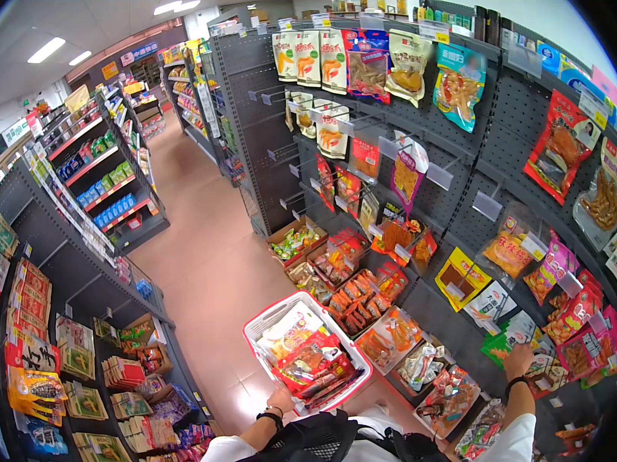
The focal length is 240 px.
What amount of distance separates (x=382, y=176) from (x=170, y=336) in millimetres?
1568

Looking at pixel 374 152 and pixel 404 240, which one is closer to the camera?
pixel 374 152

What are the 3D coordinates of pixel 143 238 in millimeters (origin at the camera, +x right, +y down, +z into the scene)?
(-1587, 62, 1891)

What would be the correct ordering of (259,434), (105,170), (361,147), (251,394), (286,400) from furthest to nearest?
(105,170)
(251,394)
(361,147)
(286,400)
(259,434)

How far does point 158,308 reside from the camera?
136.4 cm

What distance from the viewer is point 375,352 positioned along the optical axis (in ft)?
3.644

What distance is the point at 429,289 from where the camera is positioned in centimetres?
96.1

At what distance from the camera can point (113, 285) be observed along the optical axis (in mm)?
951

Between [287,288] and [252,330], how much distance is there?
2.901 feet

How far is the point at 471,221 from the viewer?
64.0cm

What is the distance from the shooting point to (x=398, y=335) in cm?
118.1

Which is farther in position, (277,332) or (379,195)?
(379,195)

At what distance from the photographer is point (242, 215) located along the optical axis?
6.519 feet

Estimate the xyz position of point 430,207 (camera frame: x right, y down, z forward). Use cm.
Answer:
(43.5, -8.5, 76.0)

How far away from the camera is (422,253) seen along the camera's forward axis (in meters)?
0.829

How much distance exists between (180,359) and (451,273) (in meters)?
1.556

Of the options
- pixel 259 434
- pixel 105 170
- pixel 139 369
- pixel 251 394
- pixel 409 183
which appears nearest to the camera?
pixel 259 434

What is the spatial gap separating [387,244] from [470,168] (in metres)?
0.530

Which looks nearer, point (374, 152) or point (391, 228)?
point (374, 152)

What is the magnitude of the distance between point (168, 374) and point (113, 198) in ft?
5.054

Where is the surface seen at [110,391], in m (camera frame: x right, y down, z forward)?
(-0.941, 0.783, 0.631)

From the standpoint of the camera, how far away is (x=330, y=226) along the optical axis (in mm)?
1443

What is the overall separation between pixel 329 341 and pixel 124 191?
204.2cm
